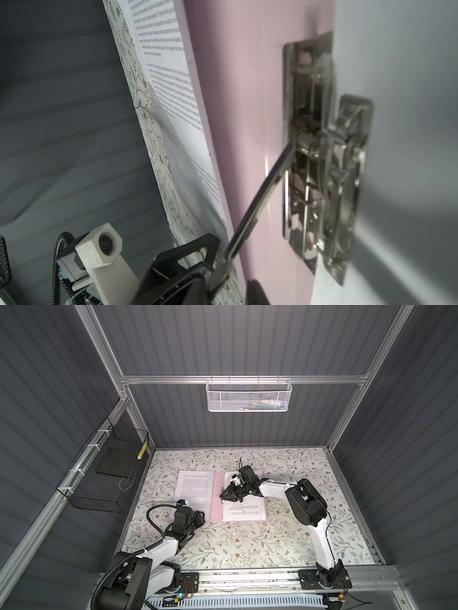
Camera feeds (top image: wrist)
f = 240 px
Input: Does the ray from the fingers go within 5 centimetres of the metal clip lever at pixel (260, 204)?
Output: Yep
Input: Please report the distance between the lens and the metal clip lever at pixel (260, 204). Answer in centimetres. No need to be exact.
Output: 9 centimetres
